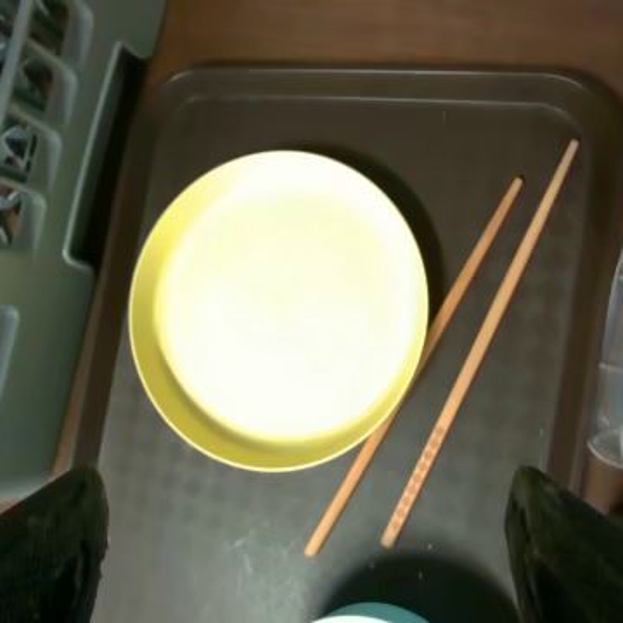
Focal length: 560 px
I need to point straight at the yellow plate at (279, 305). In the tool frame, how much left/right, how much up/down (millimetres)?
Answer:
left: 14 mm, down: 68 mm
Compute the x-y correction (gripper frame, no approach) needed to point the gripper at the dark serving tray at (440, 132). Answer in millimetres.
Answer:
right: 79 mm, up: 30 mm
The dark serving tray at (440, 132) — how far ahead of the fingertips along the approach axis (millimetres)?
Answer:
about 263 mm
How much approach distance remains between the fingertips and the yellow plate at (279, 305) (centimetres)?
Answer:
about 23.9 cm
